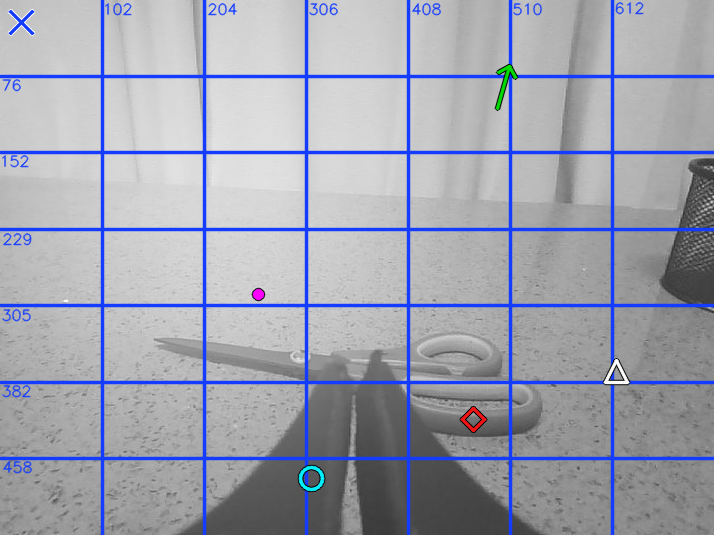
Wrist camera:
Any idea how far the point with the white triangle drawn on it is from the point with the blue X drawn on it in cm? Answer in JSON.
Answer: {"result_cm": 57.8}
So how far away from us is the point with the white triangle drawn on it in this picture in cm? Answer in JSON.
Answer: {"result_cm": 31.5}
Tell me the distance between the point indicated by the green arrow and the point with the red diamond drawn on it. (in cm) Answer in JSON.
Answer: {"result_cm": 42.7}
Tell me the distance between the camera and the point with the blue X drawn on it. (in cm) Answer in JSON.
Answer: {"result_cm": 52.0}
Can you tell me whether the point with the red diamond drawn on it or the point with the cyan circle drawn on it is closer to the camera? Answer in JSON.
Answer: {"result": "point with the cyan circle drawn on it"}
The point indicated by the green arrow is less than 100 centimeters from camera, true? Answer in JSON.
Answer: {"result": true}
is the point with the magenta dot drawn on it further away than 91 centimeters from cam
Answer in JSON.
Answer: {"result": false}
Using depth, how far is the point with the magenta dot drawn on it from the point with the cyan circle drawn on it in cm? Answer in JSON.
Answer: {"result_cm": 30.2}
